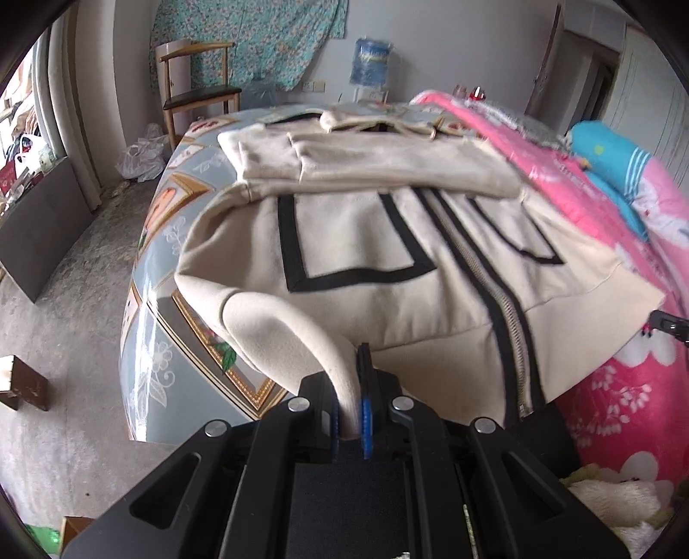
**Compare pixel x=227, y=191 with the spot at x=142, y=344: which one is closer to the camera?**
the spot at x=142, y=344

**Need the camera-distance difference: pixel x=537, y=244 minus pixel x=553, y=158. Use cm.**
-39.3 cm

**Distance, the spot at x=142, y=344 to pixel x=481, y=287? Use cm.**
27.9 cm

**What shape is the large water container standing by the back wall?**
It is roughly cylindrical, like a big bottle.

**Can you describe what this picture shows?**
A gripper is holding the edge of a cream garment with black trim, spread over a patterned tabletop in a room with a chair, a water bottle and pink floral fabric.

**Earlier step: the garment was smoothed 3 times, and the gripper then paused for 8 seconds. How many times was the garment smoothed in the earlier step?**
The garment was smoothed 3 times.

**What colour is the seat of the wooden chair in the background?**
Black or very dark

